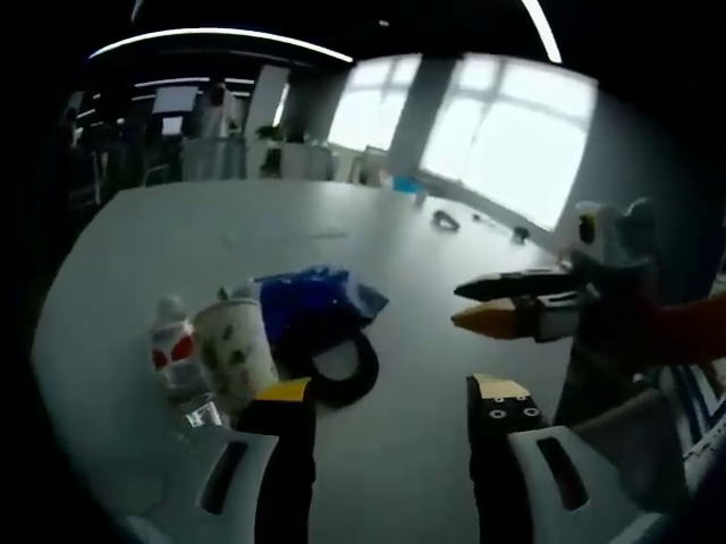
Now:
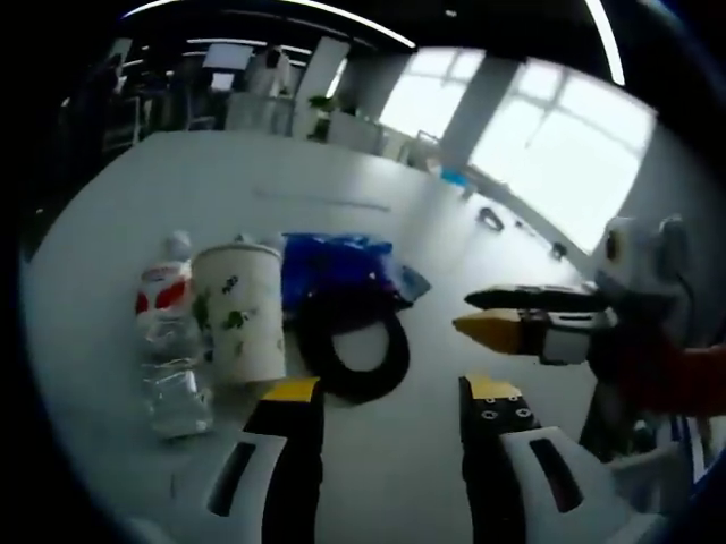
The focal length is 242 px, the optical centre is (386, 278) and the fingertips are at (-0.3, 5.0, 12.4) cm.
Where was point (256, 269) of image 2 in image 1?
[244, 317]
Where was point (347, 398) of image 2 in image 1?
[331, 404]
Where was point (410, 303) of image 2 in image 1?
[371, 319]
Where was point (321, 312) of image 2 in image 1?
[299, 339]
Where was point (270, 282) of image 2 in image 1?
[256, 325]
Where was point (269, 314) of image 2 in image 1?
[260, 349]
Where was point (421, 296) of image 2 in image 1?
[380, 311]
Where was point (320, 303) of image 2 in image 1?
[297, 332]
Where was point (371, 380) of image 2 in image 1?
[349, 388]
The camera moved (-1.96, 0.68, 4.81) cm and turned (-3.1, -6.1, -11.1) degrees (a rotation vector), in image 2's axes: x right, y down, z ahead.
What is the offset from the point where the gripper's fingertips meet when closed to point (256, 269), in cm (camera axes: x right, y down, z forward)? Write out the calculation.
Match in image 1: (244, 317)
Lens distortion: too large to triangulate
Depth by eye ≈ 13.0 cm
Right of the camera ≈ -7.8 cm
Down from the camera ≈ -0.6 cm
Offset = (right, down, depth) - fingertips = (-7.8, -0.6, 13.0) - (-0.3, 5.0, 12.4) = (-7.5, -5.6, 0.6) cm
Between the fingers? no
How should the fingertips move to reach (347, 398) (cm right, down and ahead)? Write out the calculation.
Match in image 1: (331, 404)
Lens distortion: too large to triangulate
Depth by eye ≈ 17.1 cm
Right of the camera ≈ -3.0 cm
Down from the camera ≈ 9.4 cm
Offset = (right, down, depth) - fingertips = (-3.0, 9.4, 17.1) - (-0.3, 5.0, 12.4) = (-2.7, 4.4, 4.7) cm
Between the fingers? no
